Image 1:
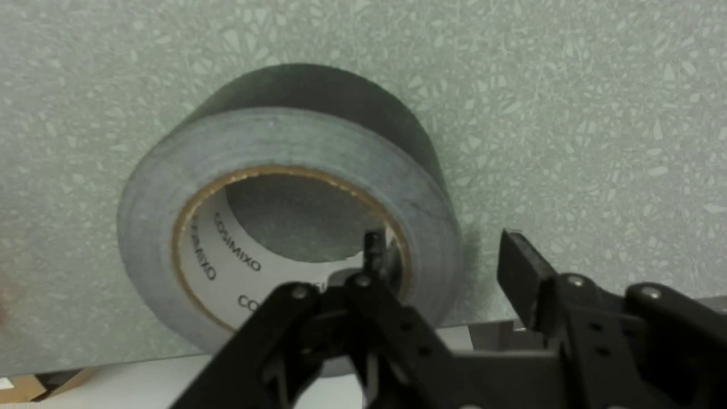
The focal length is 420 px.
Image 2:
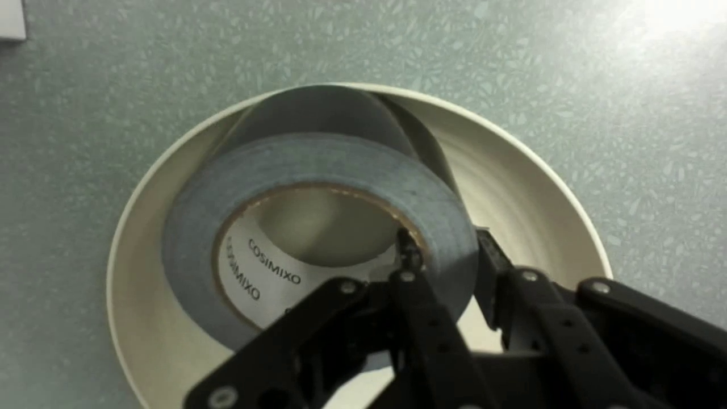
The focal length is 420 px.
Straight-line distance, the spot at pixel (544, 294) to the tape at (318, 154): 0.079 m.
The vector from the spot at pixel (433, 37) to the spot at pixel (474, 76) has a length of 0.028 m.
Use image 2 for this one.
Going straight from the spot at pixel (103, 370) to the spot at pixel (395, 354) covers 0.252 m.
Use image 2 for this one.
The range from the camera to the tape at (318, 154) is 0.134 m.
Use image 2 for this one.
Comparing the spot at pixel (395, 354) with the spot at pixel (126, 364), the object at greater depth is the spot at pixel (126, 364).
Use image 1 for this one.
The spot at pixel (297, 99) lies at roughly 0.121 m from the camera.
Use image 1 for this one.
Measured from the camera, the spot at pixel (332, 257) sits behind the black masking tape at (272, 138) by 0.086 m.
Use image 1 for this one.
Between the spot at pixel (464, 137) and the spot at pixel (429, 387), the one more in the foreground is the spot at pixel (429, 387).
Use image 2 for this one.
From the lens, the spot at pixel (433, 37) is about 0.201 m away.
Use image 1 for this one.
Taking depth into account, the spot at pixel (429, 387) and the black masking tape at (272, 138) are 0.078 m apart.
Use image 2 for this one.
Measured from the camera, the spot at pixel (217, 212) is 0.147 m away.
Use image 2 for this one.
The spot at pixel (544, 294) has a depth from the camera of 0.117 m.
